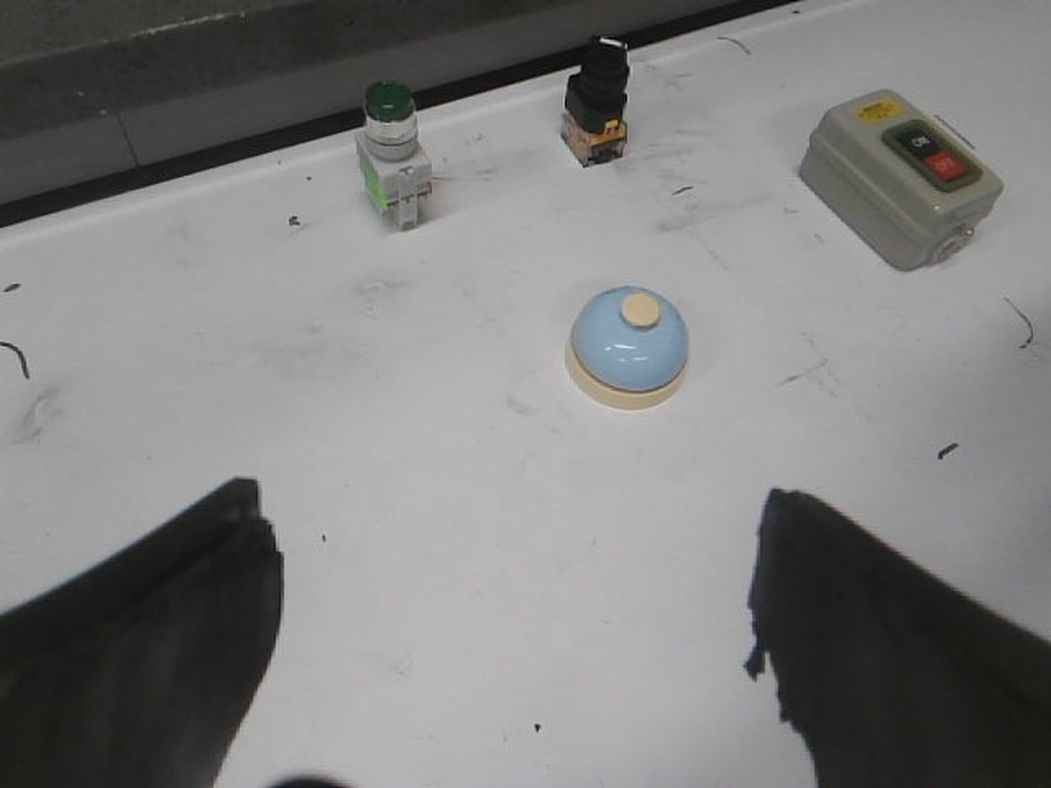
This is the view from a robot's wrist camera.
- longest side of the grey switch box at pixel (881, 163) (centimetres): 11
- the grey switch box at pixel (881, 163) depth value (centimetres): 45
